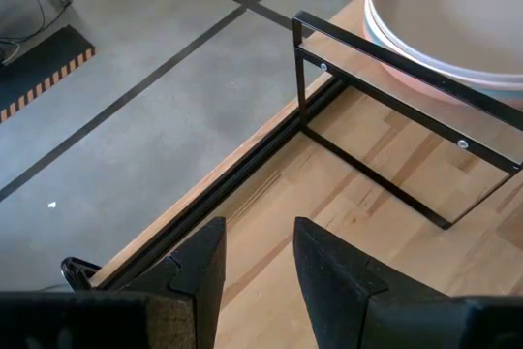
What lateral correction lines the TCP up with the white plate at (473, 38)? Right by 18.8 centimeters.
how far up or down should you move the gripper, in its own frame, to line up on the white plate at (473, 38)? Up by 7.6 centimeters.
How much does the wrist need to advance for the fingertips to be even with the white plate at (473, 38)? About 18.7 centimeters.
